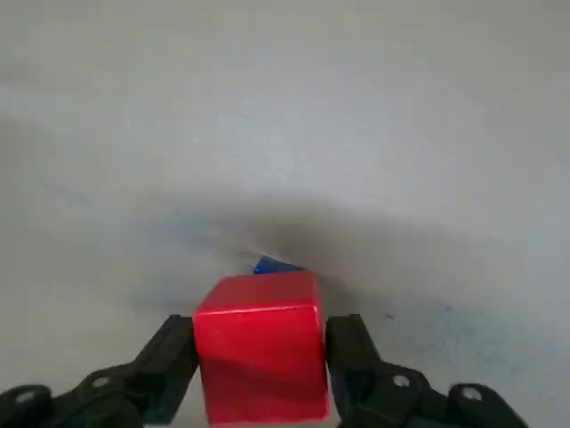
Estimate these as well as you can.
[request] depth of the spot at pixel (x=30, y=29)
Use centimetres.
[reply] 24 cm or so.
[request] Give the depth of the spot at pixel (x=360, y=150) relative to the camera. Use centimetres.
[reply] The spot at pixel (x=360, y=150) sits about 23 cm away.
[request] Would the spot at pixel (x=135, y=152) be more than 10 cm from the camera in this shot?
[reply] Yes.
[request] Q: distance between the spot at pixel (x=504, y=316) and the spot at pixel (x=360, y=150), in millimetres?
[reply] I get 151 mm.
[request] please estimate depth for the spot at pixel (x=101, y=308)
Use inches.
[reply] Close to 10 in.
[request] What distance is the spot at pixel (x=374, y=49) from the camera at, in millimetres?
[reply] Maybe 226 mm.
